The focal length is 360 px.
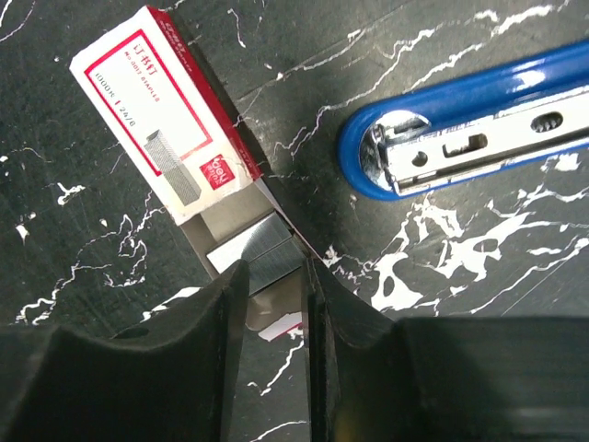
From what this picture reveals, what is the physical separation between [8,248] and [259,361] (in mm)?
134

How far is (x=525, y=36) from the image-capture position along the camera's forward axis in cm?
12.1

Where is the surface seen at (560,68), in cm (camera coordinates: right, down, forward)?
(8.6, -5.1, 11.6)

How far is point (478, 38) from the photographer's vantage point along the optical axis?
0.402 feet

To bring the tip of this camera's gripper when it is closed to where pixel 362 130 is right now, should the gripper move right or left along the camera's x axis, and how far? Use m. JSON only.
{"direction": "right", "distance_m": 0.032}

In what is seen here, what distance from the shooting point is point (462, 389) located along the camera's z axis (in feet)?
0.10

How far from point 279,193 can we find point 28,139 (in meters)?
0.11

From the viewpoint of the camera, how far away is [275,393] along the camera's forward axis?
0.18 metres

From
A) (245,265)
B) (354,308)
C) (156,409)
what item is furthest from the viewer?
(245,265)

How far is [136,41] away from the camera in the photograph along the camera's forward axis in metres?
0.12

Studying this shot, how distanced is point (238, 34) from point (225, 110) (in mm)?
27

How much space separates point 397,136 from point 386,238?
0.04m

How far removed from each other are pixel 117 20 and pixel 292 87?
7.0 centimetres

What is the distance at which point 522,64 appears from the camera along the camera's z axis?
11.8cm

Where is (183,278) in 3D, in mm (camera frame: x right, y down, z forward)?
(-52, 25, 168)

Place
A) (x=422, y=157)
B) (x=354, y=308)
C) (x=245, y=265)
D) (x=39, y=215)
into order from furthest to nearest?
(x=39, y=215), (x=245, y=265), (x=422, y=157), (x=354, y=308)

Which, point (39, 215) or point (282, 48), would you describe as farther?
point (39, 215)

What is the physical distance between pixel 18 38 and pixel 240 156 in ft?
0.33

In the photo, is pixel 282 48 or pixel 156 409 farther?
pixel 282 48

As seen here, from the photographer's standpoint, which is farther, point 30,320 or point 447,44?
point 30,320

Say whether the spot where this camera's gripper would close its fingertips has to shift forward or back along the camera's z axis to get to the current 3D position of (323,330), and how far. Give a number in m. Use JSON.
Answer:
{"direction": "back", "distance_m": 0.065}

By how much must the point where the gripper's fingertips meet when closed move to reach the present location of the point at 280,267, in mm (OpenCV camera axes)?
(2, 1, 2)

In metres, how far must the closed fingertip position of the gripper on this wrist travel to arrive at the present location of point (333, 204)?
0.03

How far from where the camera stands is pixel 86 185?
0.16 metres

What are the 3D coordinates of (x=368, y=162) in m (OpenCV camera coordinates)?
(0.027, -0.023, 0.132)

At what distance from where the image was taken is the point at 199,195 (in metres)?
0.14

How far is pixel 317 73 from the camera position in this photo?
13.2 cm
